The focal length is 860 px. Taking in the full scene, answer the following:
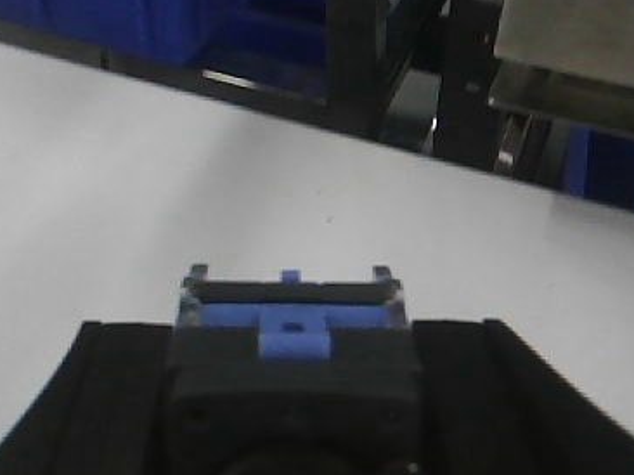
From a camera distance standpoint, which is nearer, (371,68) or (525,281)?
(525,281)

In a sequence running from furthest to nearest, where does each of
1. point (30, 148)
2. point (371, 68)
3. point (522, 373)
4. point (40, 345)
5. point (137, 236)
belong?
point (371, 68)
point (30, 148)
point (137, 236)
point (40, 345)
point (522, 373)

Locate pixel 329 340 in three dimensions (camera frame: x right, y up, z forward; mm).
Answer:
(2, -12, 106)

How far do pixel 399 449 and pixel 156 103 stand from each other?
53.4cm

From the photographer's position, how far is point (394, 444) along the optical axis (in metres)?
0.099

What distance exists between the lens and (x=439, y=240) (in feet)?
1.730

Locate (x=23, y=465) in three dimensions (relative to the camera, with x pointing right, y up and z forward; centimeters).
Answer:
(-2.9, -2.2, 8.7)

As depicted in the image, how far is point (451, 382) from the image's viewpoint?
101 mm

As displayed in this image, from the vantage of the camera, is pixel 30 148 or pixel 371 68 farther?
pixel 371 68

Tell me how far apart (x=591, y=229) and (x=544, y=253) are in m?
0.036

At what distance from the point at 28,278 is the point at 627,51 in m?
0.361

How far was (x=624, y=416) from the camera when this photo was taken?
45.8 centimetres

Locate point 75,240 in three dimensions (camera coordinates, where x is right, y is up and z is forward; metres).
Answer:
(-0.151, -0.001, 0.533)

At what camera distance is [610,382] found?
1.538 ft

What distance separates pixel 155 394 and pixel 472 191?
47.0cm

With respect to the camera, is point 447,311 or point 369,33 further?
point 369,33

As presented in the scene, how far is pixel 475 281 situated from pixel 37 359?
9.96 inches

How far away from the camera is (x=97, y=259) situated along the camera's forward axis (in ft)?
1.721

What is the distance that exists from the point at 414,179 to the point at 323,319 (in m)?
0.453

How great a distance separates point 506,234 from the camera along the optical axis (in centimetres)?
52.9

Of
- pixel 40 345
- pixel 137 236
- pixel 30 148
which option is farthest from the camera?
pixel 30 148

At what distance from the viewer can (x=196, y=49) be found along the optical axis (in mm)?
700

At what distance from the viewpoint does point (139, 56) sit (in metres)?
0.698
